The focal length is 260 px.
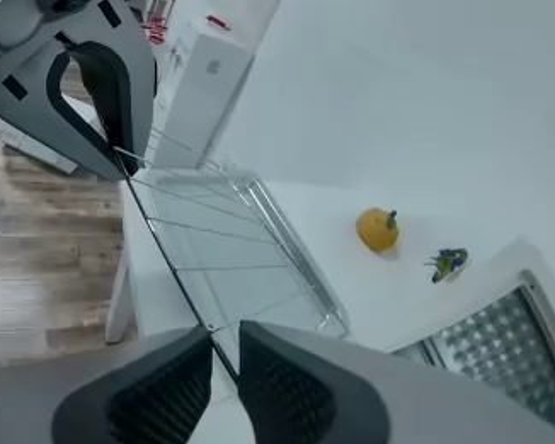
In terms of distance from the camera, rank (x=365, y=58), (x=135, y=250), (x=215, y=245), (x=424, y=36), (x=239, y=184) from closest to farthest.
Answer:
(x=135, y=250) < (x=215, y=245) < (x=239, y=184) < (x=424, y=36) < (x=365, y=58)

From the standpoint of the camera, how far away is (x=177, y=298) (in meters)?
0.270

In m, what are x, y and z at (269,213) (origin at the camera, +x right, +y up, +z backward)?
(-0.013, 0.015, -0.450)

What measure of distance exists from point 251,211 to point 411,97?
518 millimetres

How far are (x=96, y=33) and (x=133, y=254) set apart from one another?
236mm

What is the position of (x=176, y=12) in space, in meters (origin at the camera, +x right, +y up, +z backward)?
(-0.837, 1.895, -1.747)

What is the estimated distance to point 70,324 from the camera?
2.373ft

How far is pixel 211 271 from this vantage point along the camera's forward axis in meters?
0.318

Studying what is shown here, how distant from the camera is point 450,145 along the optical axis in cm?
54.8

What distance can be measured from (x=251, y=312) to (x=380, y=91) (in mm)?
662

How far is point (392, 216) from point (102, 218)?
3.824ft

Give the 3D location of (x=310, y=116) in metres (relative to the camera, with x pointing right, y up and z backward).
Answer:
(0.122, 0.355, -0.840)

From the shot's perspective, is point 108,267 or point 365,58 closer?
point 365,58

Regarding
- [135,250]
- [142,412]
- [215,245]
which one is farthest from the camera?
[215,245]

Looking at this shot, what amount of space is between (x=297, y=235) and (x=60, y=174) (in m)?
1.287

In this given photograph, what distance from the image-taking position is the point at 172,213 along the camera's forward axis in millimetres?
334

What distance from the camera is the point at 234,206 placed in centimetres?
41.7

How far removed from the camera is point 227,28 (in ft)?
2.971

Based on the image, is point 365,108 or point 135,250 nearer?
point 135,250

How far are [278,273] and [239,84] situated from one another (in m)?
1.031

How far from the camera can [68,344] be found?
684mm

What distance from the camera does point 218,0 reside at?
820 mm
